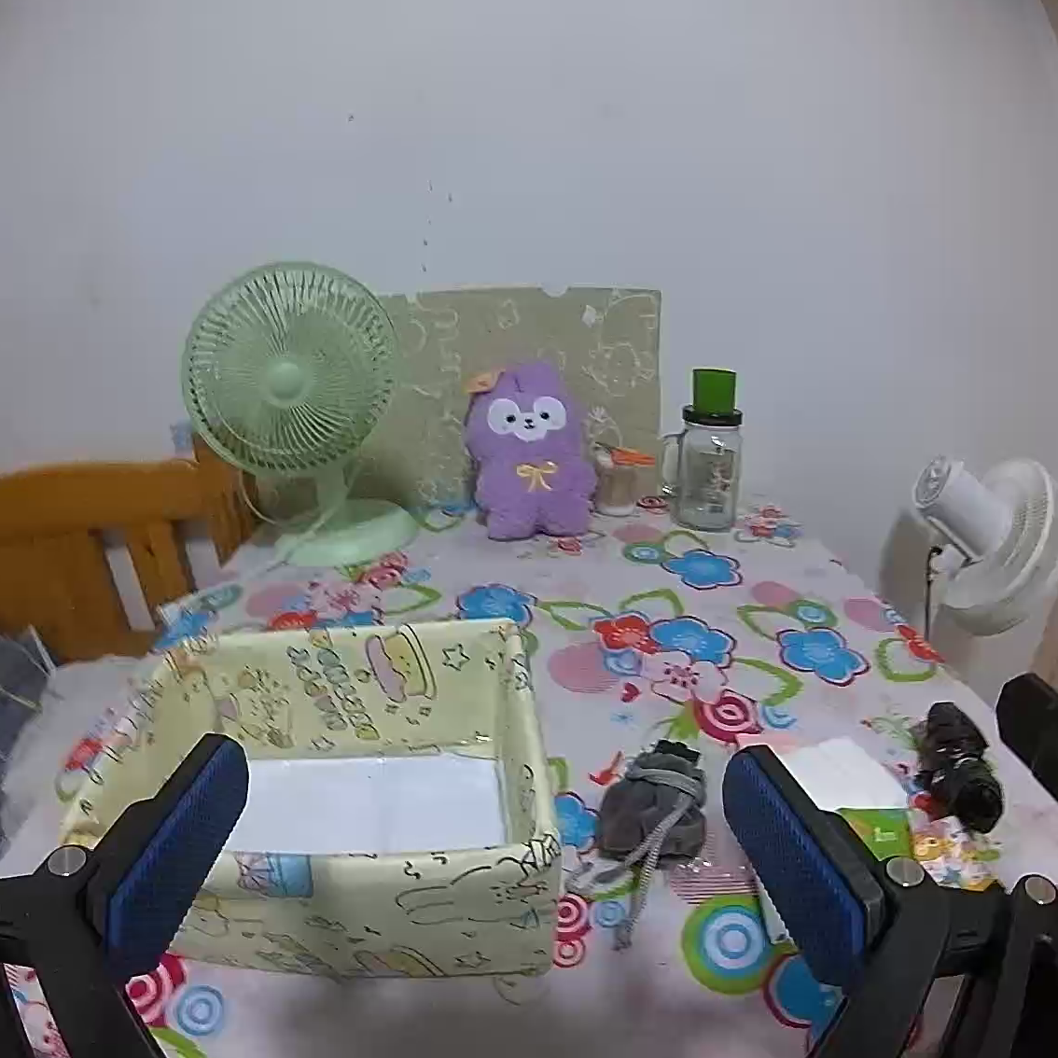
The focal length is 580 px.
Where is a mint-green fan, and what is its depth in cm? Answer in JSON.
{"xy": [286, 368], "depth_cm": 47.5}
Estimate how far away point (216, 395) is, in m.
0.494
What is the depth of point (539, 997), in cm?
20.0
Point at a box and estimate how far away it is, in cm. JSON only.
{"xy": [410, 689], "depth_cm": 31.5}
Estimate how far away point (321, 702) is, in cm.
31.7
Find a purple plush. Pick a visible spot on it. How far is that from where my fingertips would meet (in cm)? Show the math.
Where the fingertips would meet: at (480, 726), depth ≈ 13.1 cm
Purple plush: at (524, 439), depth ≈ 63.3 cm
Ahead = object depth - fingertip depth = 63.3 - 13.1 = 50.2 cm
Right of the fingertips ≈ 4.9 cm
Down from the fingertips ≈ -18.9 cm
Distance = √(ahead² + right² + down²) = √(50.2² + 4.9² + (-18.9)²) = 53.9 cm
